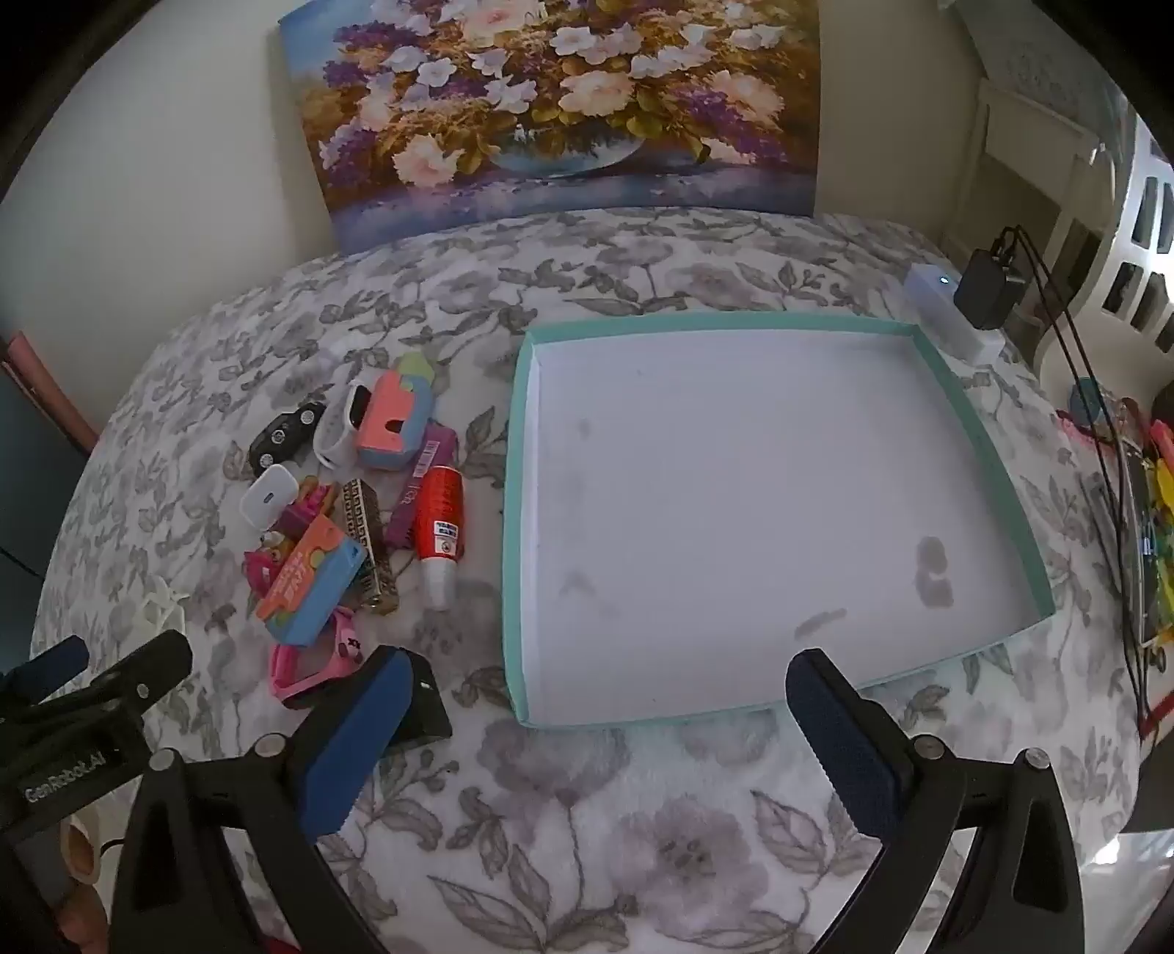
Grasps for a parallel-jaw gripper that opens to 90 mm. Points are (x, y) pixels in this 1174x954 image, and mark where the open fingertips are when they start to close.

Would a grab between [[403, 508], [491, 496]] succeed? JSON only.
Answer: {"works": true}

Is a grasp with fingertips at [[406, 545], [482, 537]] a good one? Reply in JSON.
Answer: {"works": true}

